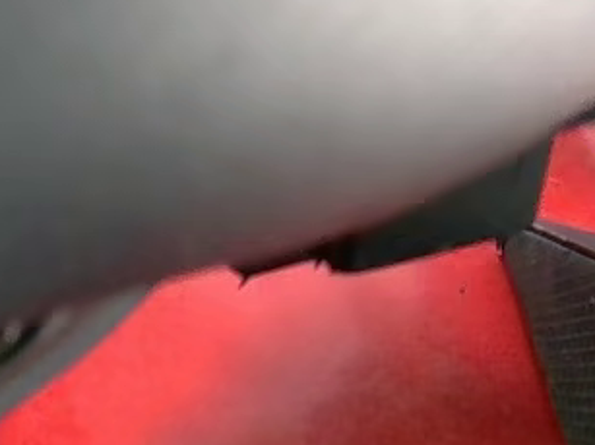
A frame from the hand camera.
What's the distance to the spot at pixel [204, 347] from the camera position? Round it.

Looks like 11 cm.

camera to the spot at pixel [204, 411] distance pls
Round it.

The camera is 11 cm from the spot at pixel [204, 411].

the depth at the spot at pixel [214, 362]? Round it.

11 cm from the camera.

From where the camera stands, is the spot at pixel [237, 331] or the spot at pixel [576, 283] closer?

Closer: the spot at pixel [576, 283]

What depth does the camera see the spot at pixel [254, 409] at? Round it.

I'd say 11 cm.

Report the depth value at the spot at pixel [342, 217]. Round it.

Roughly 5 cm from the viewpoint.

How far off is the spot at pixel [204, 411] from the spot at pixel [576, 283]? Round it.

Around 5 cm, point to point.

